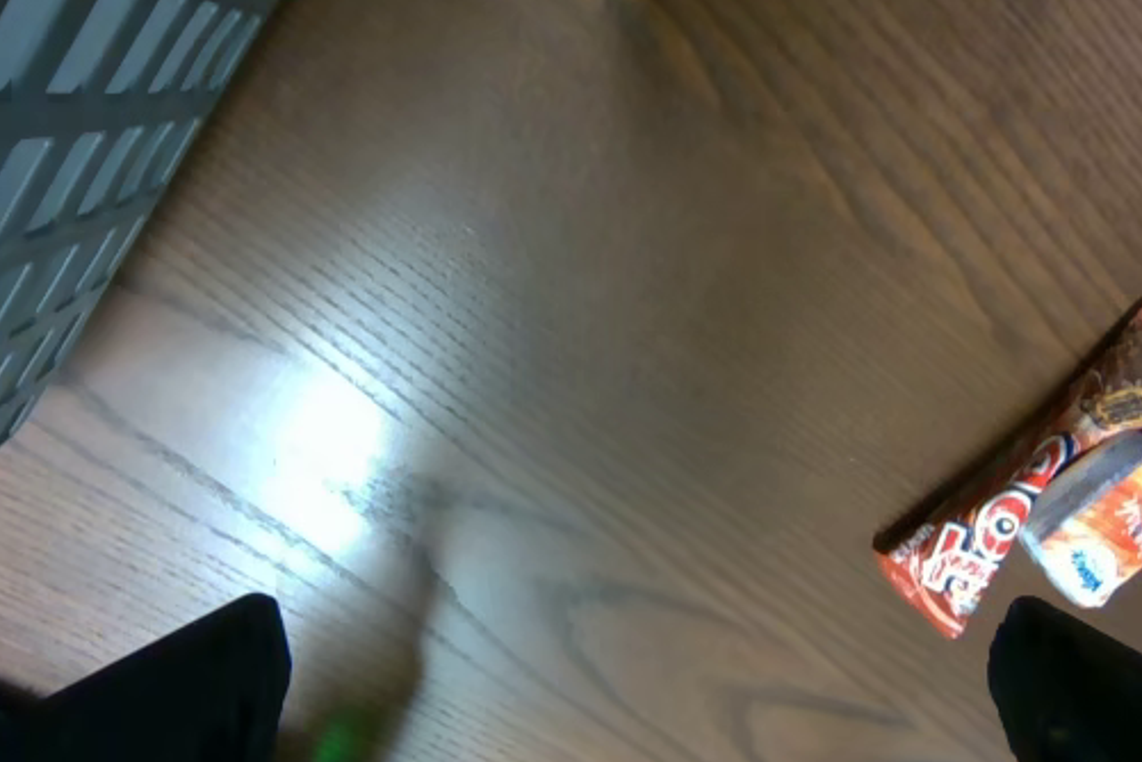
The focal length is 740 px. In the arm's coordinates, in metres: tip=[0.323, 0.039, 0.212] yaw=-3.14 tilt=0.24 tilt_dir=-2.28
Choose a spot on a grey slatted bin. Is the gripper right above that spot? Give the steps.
Grey slatted bin: pixel (71, 60)
Going straight down, the gripper lands at: (550, 312)
Gap right in the image ≈ -0.102 m
Gap up in the image ≈ 0.078 m
Image right, in the arm's axes = (cos(yaw), sin(yaw)) = (cos(-3.14), sin(-3.14)) = (-1.000, -0.002)
Image up, in the arm's axes = (-sin(yaw), cos(yaw)) = (0.002, -1.000)
Move = gap right × image right + gap up × image up = -0.102 × (-1.000, -0.002) + 0.078 × (0.002, -1.000) = (0.102, -0.078) m
Target = tip + move = (0.323, 0.039) + (0.102, -0.078) = (0.425, -0.039) m
Length of the move = √(0.102² + (-0.078)²) = 0.128 m
Lined up (within 0.02 m)? 0.128 ≥ 0.02, so no
